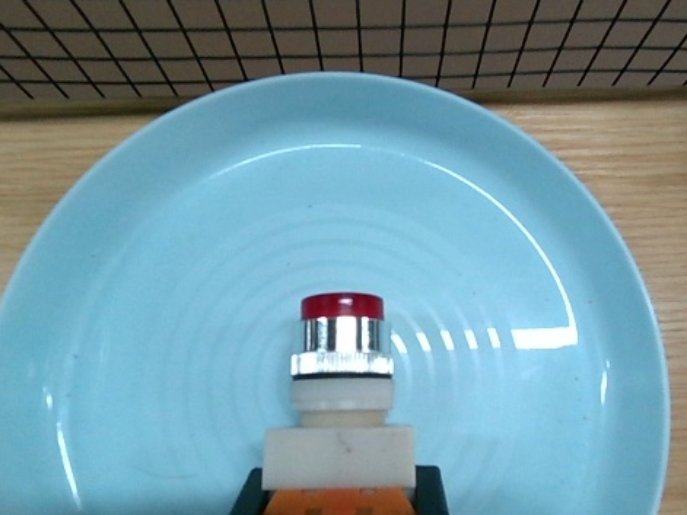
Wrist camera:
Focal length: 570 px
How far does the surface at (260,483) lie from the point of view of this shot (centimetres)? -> 14.9 cm
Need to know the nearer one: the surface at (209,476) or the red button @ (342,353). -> The red button @ (342,353)
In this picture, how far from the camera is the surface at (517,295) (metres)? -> 0.177 m
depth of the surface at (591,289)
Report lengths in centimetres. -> 17.2 cm
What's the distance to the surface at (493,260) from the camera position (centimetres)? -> 18.0 cm
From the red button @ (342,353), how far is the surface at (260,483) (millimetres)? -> 43 mm
